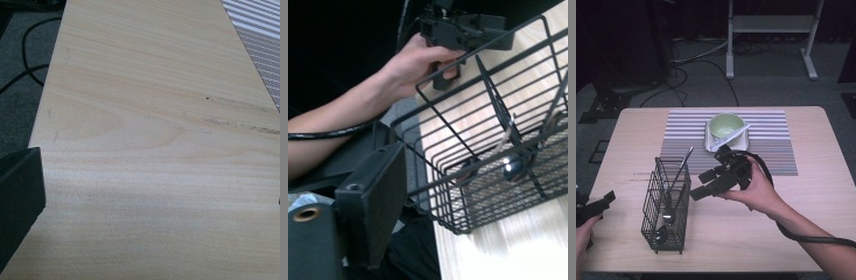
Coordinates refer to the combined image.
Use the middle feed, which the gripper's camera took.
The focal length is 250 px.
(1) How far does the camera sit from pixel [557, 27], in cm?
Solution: 36.0 cm
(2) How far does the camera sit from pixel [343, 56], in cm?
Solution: 116.7 cm
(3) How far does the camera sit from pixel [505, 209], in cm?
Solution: 24.2 cm
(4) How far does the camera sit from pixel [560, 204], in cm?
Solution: 23.6 cm
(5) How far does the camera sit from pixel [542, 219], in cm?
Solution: 23.9 cm
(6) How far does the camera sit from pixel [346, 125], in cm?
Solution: 40.8 cm
